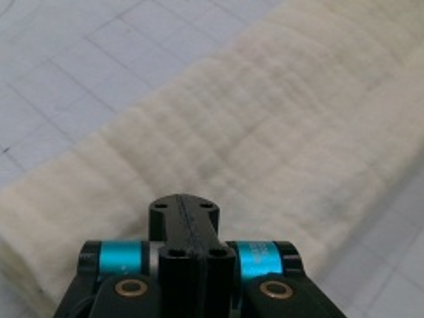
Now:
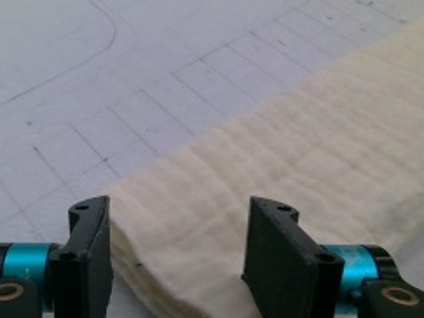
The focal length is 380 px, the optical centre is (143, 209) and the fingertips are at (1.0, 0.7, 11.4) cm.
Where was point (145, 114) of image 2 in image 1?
[54, 89]
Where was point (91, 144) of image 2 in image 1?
out of view
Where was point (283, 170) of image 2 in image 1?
[213, 163]
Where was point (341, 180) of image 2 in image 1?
[275, 171]
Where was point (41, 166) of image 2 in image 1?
out of view
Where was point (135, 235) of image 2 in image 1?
[35, 257]
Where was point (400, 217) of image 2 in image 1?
[341, 204]
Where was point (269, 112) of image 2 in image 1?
[199, 83]
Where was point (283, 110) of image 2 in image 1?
[215, 81]
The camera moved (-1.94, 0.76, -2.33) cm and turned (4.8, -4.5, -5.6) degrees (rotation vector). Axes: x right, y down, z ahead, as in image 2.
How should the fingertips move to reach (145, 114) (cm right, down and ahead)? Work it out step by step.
Same point in image 1: (54, 89)
Lens distortion: small
Corrected for the turn = (54, 89) rotated by (-4.8, 4.5, 5.6) degrees = (97, 118)
Disparity in x = 97 - 145 = -48 px
Pixels from centre = 97 - 143 = -46 px
Depth = (focal length * move right - pixels from centre * move ahead) / disparity = (380 * (-1.94) - (-46) * (-2.33)) / (-48) = (-737.2 - 107.18) / (-48) = -844.38 / (-48) = 17.6 cm
Right of the camera = (x - centre x) * depth / focal length = (145 - 143) * 17.6 / 380 = 0.1 cm
Down from the camera = (y - centre y) * depth / focal length = (114 - 209) * 17.6 / 380 = -4.4 cm
Offset = (right, down, depth) - fingertips = (0.1, -4.4, 17.6) - (1.0, 0.7, 11.4) = (-0.9, -5.1, 6.2) cm
Is that point where the fingertips would close? no
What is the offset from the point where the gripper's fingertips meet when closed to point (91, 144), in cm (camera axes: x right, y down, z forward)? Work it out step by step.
Same point in image 1: out of view, so can't triangulate
Estimated depth ≈ 16.4 cm
Right of the camera = (x - centre x) * depth / focal length = (91 - 143) * 16.4 / 380 = -2.2 cm
Down from the camera = (y - centre y) * depth / focal length = (144 - 209) * 16.4 / 380 = -2.8 cm
Offset = (right, down, depth) - fingertips = (-2.2, -2.8, 16.4) - (1.0, 0.7, 11.4) = (-3.2, -3.5, 5.0) cm
Is that point where the fingertips would close? no
